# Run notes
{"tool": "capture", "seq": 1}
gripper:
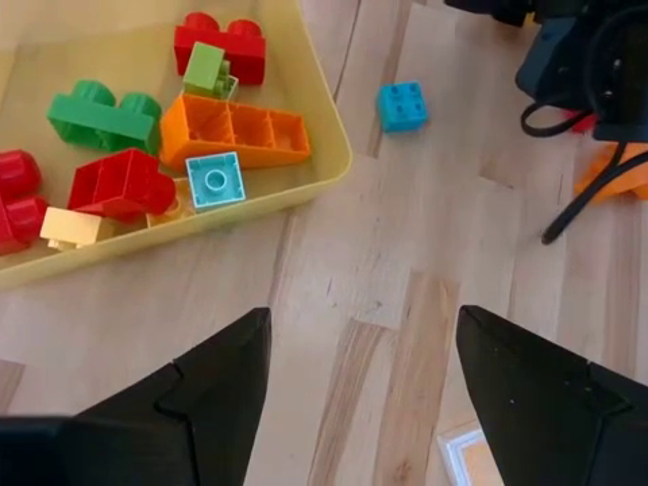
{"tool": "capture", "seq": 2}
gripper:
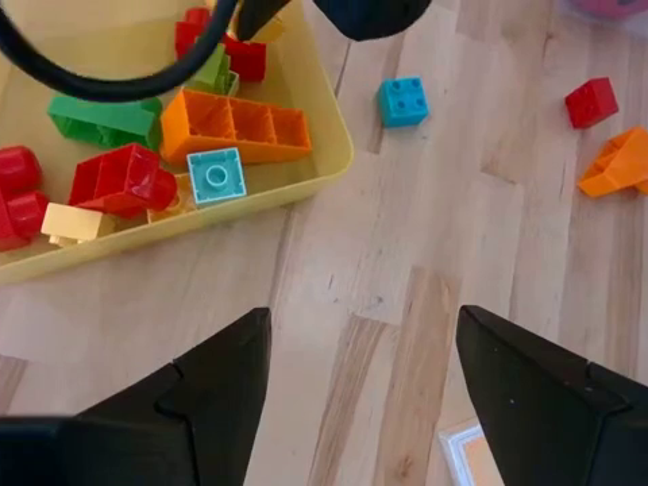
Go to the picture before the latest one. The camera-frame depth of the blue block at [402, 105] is 345 mm.
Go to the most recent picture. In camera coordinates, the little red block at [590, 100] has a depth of 373 mm.
